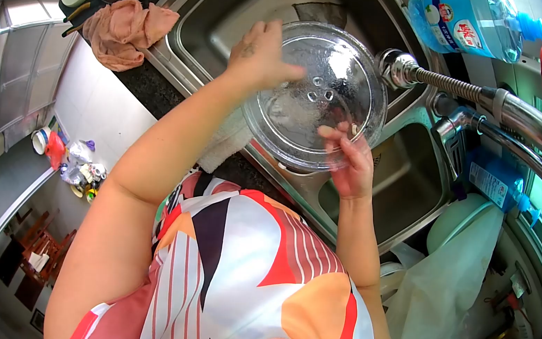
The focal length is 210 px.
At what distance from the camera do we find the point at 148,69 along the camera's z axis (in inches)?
11.72

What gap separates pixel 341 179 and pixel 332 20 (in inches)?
16.21

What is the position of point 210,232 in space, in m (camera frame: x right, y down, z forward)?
(-0.053, 0.056, 0.178)

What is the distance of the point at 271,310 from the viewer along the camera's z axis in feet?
0.506

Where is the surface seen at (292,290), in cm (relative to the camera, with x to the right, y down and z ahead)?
(2.0, 10.9, 17.0)

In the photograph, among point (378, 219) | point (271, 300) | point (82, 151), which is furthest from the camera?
point (82, 151)

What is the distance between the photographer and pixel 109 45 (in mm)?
252

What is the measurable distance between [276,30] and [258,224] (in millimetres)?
244

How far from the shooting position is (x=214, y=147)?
37.0 cm

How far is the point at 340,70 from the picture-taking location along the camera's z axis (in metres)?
0.301

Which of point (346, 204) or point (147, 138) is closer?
point (147, 138)

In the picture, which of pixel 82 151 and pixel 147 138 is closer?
pixel 147 138

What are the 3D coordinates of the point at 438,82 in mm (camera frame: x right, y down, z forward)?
(184, -94, 165)

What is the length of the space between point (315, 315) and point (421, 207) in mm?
541

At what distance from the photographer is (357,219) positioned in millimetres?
337

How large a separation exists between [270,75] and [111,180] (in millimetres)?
232

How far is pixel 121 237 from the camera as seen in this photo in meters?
0.163

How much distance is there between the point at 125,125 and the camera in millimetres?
1249

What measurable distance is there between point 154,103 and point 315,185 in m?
0.356

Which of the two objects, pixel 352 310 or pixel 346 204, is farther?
pixel 346 204

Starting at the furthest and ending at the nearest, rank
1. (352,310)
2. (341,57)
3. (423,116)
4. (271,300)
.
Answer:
(423,116) → (341,57) → (352,310) → (271,300)

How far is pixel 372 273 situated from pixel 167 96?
19.04 inches

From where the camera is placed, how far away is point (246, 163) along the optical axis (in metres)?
0.396
